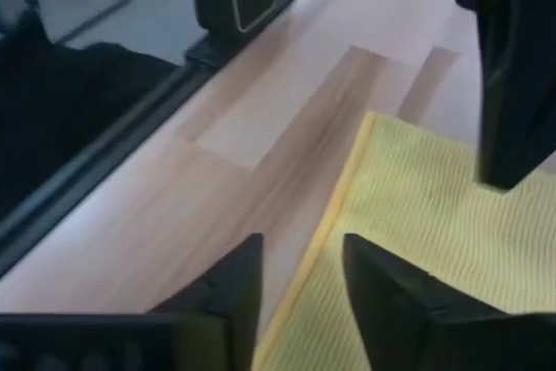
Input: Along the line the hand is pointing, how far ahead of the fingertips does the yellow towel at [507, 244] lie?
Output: 1.9 cm.
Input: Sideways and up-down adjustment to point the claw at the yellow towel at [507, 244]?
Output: Right by 8.3 cm, down by 1.1 cm.
